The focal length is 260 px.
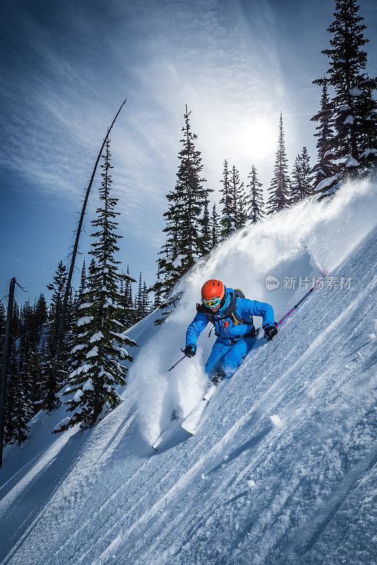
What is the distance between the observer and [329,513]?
1638 millimetres

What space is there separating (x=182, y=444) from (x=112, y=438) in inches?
127

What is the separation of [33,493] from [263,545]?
8019 millimetres

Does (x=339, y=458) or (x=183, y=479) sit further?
(x=183, y=479)

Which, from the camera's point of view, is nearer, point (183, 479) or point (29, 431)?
point (183, 479)

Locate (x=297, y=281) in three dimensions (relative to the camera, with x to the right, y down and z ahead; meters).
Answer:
(2.74, -0.03, 6.61)

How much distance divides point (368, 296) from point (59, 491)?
279 inches

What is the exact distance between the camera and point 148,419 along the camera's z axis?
19.2 feet

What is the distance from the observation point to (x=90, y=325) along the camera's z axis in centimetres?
1096

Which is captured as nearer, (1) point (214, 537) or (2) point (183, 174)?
(1) point (214, 537)

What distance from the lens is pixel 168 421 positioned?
531 centimetres

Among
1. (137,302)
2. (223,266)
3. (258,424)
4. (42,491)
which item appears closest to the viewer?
(258,424)

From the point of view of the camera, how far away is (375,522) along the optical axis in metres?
1.43

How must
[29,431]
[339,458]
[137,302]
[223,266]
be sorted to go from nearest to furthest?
[339,458] < [223,266] < [29,431] < [137,302]

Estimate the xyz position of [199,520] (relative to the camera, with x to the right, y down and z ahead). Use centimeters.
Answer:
(10, 220, 242)

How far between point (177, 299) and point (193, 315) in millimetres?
6552

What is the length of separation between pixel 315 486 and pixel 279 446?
59 cm

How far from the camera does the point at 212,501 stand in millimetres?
2510

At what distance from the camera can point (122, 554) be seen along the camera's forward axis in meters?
2.88

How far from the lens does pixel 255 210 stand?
36.8 metres

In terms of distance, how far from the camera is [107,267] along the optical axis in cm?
1143

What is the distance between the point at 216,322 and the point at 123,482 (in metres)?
3.15

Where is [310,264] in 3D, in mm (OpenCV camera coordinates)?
(2987, -443, 6449)
